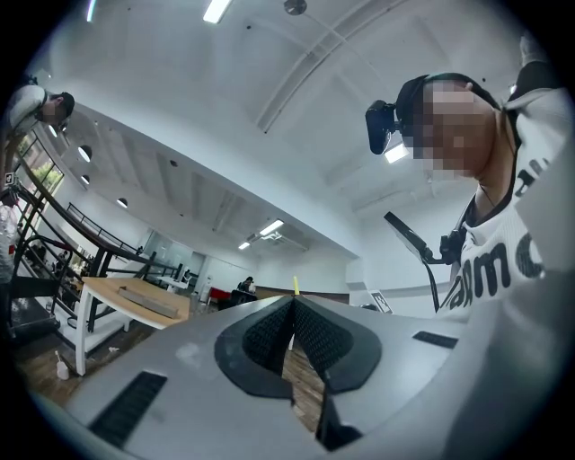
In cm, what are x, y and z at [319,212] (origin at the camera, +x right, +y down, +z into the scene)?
(48.6, -29.0, 223.2)

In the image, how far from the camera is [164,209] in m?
5.26

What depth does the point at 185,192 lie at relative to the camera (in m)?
4.31

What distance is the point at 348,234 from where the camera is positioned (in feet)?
8.48

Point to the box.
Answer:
[147, 301]

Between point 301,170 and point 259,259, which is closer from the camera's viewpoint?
point 301,170

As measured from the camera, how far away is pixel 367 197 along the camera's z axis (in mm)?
2705

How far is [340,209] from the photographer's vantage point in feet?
8.73

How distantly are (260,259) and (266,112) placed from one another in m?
6.47

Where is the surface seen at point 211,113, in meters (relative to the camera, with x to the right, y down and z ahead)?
(-1.195, -1.765, 1.508)

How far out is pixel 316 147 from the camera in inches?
86.35

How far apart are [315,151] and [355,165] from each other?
0.76 m

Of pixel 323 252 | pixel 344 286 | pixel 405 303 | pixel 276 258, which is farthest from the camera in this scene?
pixel 276 258

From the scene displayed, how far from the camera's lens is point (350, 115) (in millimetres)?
1568

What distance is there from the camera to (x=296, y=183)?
2107 mm

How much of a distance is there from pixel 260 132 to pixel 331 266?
3355mm

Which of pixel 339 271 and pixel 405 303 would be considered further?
pixel 339 271

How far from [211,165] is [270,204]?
849 mm
